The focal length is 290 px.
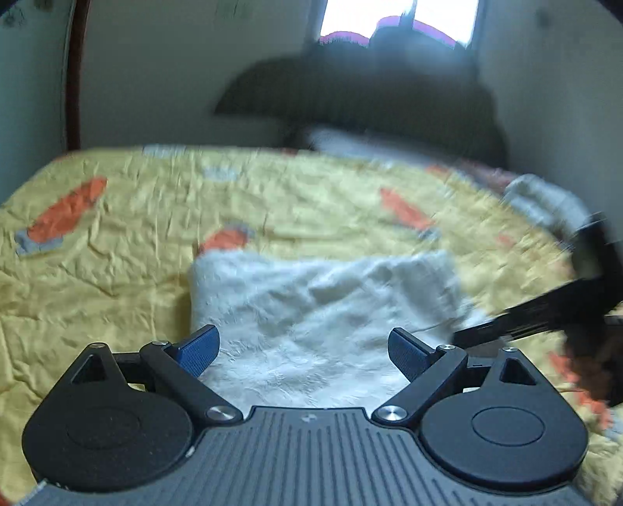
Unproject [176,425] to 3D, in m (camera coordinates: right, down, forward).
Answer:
(-0.029, 0.036, 0.053)

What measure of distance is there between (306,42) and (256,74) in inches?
11.31

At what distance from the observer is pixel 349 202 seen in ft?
1.614

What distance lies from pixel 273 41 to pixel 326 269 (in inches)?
50.66

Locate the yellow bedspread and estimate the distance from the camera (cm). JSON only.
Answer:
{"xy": [116, 241], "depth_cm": 28.3}

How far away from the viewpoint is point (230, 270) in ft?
0.751

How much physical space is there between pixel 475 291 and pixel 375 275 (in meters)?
0.167

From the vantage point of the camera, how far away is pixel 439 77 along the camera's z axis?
50.34 inches

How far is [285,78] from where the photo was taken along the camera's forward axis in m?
1.148

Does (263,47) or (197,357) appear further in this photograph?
(263,47)

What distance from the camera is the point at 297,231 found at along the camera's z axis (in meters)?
0.376

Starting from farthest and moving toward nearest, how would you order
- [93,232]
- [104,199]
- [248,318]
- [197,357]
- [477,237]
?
[477,237], [104,199], [93,232], [248,318], [197,357]

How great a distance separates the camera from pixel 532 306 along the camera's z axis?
168mm

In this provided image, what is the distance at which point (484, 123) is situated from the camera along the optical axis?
5.019ft

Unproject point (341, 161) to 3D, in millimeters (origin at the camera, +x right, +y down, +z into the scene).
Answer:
(84, -258, 708)

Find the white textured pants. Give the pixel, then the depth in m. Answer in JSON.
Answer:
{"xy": [319, 307], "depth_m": 0.235}

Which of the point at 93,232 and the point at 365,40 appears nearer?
the point at 93,232

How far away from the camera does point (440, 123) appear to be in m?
1.464

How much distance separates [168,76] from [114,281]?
4.020ft
